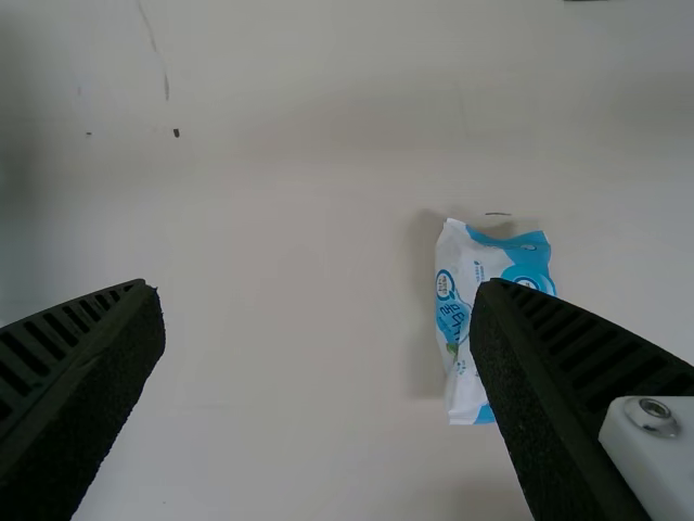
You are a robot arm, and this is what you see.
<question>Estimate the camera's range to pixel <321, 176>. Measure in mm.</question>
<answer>326 millimeters</answer>
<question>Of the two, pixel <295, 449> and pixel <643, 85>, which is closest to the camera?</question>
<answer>Pixel <295, 449></answer>
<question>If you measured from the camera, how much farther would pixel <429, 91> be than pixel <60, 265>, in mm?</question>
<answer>75 millimeters</answer>
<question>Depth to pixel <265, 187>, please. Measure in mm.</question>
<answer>316 millimeters</answer>
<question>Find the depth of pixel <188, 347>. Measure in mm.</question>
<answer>289 millimeters</answer>
